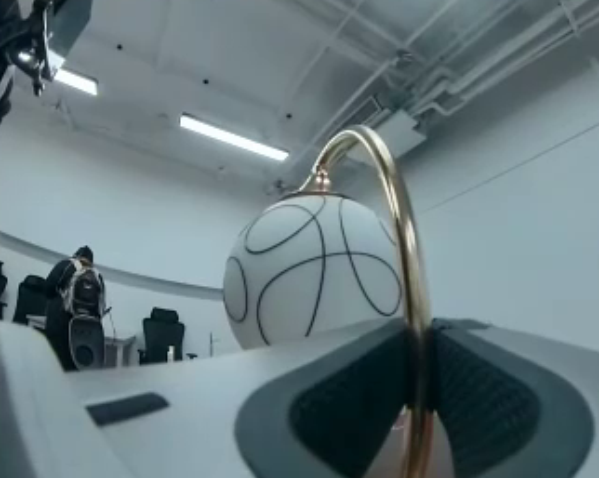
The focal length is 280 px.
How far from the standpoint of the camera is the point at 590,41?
971mm

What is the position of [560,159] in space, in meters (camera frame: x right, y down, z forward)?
(1.787, -0.506, 1.320)

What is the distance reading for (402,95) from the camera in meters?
2.361

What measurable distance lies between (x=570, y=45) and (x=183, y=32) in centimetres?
360.1

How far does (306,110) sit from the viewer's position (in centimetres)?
325.1

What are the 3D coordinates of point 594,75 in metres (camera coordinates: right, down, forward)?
(2.010, -1.133, 1.000)

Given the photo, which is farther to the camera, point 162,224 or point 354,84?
point 162,224

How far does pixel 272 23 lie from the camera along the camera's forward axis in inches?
87.66

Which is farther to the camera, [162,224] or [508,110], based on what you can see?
[162,224]

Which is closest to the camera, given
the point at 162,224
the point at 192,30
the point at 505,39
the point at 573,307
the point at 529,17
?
the point at 573,307

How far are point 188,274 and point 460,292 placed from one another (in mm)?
3204

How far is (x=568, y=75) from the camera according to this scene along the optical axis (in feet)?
3.934

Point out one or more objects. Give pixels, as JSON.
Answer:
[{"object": "globe", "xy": [313, 274]}, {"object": "brass rod", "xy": [404, 261]}]

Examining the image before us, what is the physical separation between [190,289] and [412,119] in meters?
3.331

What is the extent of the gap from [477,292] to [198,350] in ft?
10.699

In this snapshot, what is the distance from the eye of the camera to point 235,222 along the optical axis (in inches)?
167.37

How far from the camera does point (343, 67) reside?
256.5cm

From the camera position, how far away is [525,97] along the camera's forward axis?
5.189ft
